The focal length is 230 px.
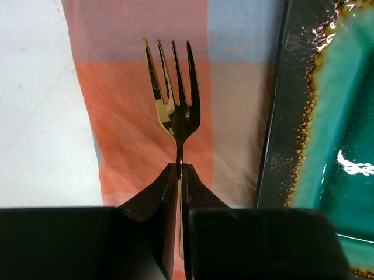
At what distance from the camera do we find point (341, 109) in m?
0.121

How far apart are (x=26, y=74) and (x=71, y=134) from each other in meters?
0.061

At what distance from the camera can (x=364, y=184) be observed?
0.448 ft

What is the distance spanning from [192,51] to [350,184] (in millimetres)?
125

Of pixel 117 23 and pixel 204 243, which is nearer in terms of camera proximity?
pixel 204 243

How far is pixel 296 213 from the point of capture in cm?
3.3

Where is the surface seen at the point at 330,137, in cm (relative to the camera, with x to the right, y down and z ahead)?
(8.1, -0.3, 12.9)

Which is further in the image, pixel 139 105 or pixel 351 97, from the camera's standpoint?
pixel 139 105

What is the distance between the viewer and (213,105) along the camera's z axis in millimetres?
145

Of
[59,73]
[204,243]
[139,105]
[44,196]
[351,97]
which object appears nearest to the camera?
[204,243]

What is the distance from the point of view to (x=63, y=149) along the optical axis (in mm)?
215

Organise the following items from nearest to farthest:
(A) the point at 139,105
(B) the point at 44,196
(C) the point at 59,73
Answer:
1. (A) the point at 139,105
2. (C) the point at 59,73
3. (B) the point at 44,196

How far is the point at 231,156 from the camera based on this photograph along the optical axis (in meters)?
0.158

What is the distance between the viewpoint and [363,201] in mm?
141

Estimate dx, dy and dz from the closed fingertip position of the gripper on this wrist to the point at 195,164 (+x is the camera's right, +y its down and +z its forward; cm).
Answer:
(1.0, 0.0, 2.0)

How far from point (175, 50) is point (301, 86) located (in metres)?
0.072

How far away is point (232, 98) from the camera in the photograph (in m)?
0.140

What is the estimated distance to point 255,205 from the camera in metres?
0.159

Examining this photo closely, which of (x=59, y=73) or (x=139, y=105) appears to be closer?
(x=139, y=105)

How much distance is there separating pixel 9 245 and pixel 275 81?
123 millimetres

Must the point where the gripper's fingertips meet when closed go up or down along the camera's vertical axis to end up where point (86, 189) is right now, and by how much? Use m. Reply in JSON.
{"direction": "down", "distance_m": 0.030}

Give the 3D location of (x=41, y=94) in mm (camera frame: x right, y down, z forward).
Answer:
(-127, -42, 195)

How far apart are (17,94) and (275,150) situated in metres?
0.221

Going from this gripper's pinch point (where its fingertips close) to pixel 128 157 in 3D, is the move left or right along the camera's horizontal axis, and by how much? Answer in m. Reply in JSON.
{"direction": "left", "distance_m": 0.040}

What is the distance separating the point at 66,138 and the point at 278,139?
18.1 cm

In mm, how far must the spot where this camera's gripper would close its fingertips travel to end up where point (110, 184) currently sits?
72

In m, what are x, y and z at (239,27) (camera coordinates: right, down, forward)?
(0.027, -0.062, 0.121)
